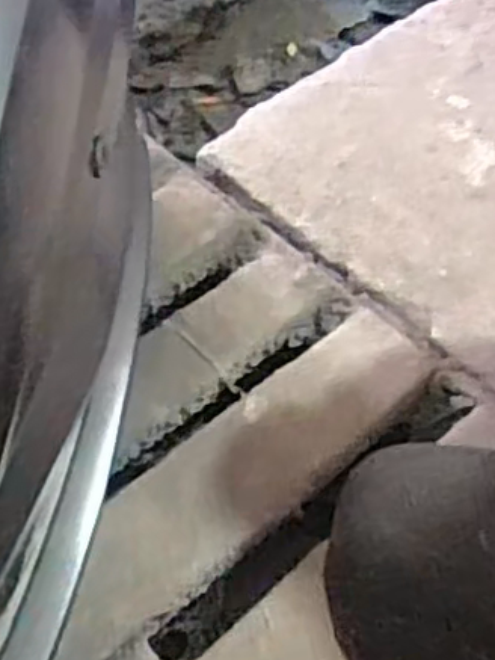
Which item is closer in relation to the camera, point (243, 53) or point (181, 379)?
point (181, 379)

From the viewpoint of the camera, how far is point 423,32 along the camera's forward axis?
4.037 feet

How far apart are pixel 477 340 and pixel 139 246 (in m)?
0.40

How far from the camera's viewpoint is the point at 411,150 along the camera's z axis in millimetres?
1091

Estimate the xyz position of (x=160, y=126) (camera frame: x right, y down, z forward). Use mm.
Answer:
(-136, -321, 1480)

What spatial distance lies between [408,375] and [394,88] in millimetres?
421

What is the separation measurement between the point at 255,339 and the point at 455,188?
294 mm

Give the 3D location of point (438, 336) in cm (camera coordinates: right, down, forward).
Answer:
(19.5, 0.6, 95.3)

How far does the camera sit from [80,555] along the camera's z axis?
0.67 metres

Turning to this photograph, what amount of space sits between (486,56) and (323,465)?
2.024 feet

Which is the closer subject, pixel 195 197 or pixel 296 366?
pixel 296 366

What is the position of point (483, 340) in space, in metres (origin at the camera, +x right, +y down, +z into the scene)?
(0.238, 0.011, 0.941)

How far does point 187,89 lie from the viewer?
4.989 feet

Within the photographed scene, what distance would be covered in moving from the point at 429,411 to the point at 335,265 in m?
0.20

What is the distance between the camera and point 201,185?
1104 millimetres

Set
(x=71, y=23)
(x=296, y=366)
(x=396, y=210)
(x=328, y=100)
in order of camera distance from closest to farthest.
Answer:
(x=71, y=23), (x=296, y=366), (x=396, y=210), (x=328, y=100)

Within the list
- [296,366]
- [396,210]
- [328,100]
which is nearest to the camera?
[296,366]

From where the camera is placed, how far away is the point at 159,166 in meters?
1.13

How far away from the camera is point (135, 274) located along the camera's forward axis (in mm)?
713

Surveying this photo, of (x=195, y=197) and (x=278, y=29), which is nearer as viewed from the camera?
(x=195, y=197)

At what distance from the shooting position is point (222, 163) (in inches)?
43.37

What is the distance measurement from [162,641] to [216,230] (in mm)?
433

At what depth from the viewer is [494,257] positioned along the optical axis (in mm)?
996
